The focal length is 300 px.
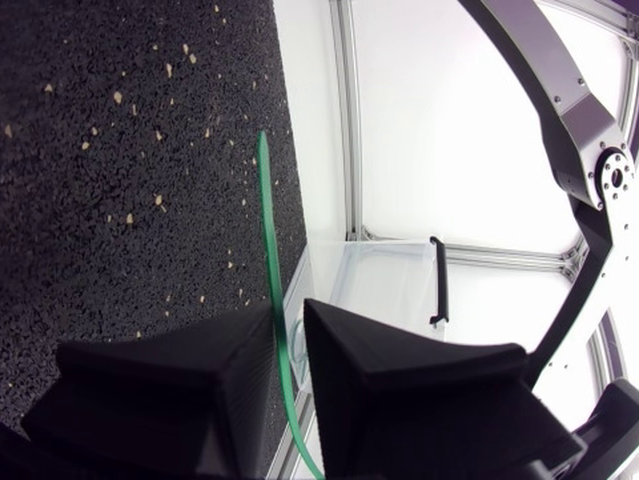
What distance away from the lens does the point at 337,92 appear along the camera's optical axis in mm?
587

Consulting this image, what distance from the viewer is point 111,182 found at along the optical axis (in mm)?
106

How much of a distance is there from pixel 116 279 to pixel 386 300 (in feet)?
0.881

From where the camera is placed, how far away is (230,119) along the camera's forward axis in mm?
194

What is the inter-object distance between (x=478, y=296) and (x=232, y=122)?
2.550 ft

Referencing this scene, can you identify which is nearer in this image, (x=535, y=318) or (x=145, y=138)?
(x=145, y=138)

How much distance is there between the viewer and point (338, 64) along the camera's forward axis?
1.848 feet

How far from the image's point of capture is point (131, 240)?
0.122 metres

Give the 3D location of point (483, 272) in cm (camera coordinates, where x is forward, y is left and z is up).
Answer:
(80.1, -48.8, -10.1)

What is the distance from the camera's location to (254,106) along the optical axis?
226 mm

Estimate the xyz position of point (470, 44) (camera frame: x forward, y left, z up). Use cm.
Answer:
(48.8, -33.4, 40.6)

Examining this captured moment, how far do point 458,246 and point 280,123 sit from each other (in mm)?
720

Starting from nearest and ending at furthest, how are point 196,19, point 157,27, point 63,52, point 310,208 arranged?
point 63,52 < point 157,27 < point 196,19 < point 310,208

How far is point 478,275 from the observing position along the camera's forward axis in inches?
31.38

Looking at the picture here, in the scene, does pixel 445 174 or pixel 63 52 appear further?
pixel 445 174

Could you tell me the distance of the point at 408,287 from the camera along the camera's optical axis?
0.322 metres

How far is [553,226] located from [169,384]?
3.204 feet

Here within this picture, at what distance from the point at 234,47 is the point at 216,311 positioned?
193 millimetres

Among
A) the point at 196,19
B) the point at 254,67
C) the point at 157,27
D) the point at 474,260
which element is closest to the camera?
the point at 157,27

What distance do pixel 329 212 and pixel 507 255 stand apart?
584mm

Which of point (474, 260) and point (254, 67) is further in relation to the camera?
point (474, 260)

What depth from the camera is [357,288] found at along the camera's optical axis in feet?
1.144

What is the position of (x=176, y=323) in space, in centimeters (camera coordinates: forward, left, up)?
(16.1, 8.4, -5.1)
